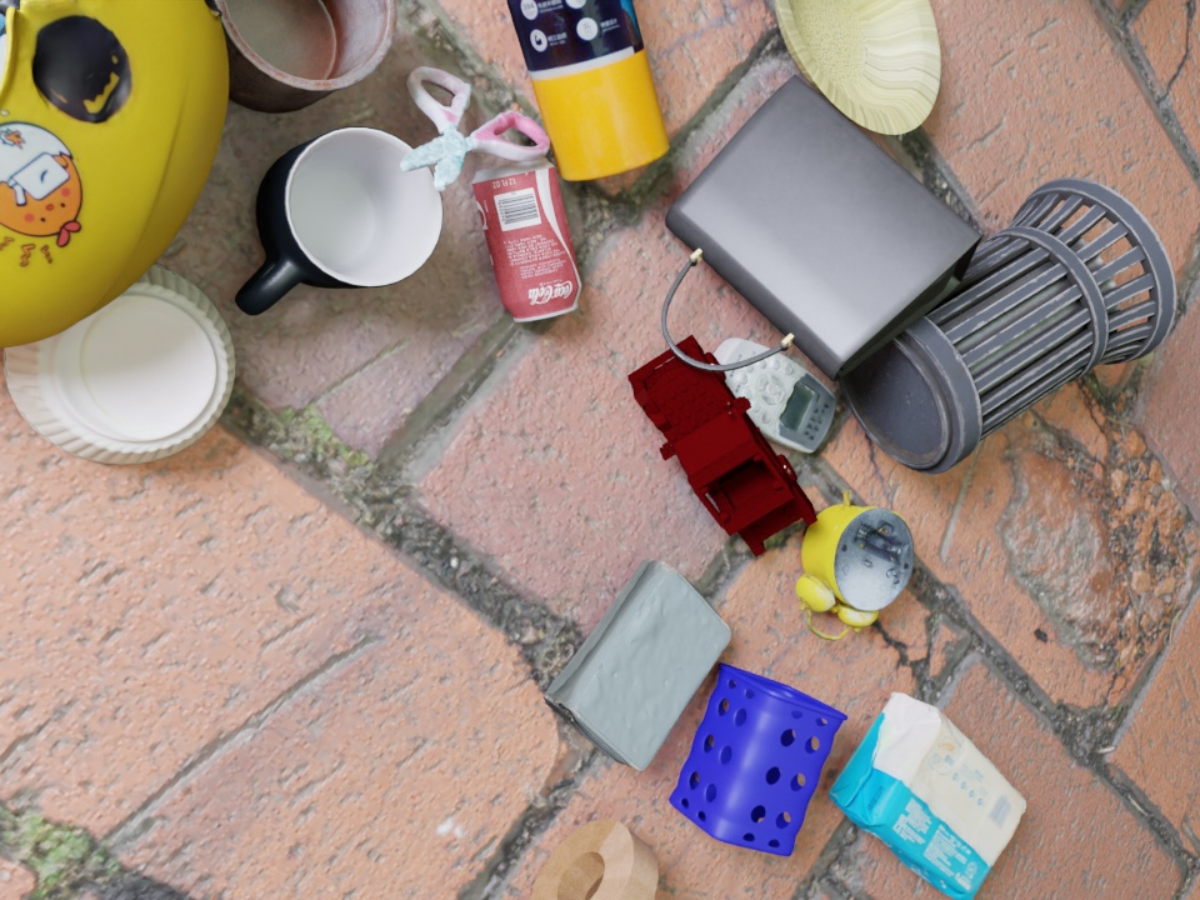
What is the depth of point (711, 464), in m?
0.792
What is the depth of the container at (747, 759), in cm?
86.9
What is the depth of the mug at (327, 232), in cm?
64.7
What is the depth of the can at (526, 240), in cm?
73.7
